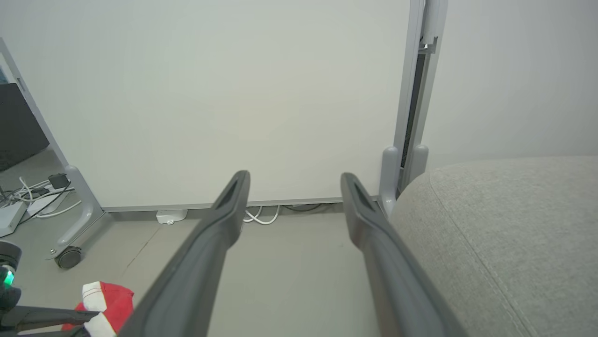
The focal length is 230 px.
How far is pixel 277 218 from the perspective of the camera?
76.3cm

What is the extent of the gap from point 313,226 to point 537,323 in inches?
23.22

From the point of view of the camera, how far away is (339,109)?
571 mm

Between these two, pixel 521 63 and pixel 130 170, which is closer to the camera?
pixel 521 63

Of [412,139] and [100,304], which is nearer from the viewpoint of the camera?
[100,304]

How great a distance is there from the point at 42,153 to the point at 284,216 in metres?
1.922

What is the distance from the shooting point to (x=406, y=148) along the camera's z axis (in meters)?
0.625

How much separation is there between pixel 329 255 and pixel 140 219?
2.236ft

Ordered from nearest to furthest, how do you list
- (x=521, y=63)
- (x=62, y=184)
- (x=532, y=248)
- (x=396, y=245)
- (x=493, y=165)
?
(x=396, y=245), (x=532, y=248), (x=493, y=165), (x=521, y=63), (x=62, y=184)

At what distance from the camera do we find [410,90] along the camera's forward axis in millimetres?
544

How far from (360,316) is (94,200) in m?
0.875

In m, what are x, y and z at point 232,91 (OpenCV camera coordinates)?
(-0.158, -0.186, 0.556)

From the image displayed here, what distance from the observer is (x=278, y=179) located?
2.227ft

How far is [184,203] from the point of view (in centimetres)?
73.9

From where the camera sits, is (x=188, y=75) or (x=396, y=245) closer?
(x=396, y=245)

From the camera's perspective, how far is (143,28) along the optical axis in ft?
1.615

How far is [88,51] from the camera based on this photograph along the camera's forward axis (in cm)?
51.8

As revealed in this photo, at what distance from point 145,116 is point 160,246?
0.390 metres

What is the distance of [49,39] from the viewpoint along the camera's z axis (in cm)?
50.4

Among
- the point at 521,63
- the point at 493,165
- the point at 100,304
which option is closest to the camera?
the point at 100,304

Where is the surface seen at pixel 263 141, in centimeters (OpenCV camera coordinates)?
(-9.3, -7.0, 62.1)

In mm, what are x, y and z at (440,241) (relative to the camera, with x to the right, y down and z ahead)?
(157, 81, 247)

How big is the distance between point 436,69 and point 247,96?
0.447m
